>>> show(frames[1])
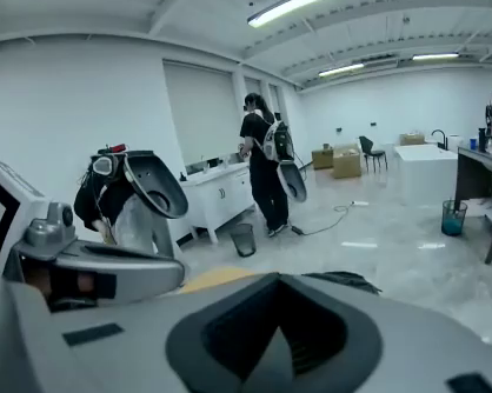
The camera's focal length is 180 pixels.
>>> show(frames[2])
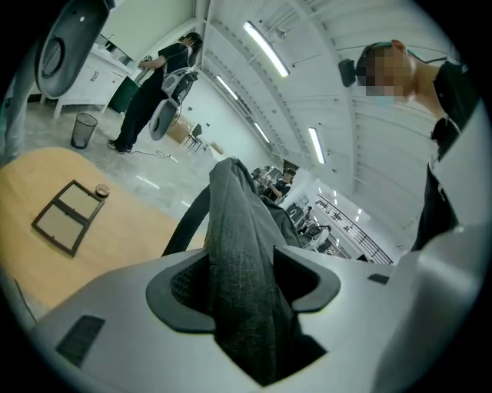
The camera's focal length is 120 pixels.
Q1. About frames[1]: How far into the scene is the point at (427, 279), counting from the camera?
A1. 0.69m

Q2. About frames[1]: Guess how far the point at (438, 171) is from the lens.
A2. 1.18m

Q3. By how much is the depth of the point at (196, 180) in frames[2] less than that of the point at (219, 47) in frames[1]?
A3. 0.34m

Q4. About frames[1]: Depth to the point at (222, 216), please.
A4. 2.27m

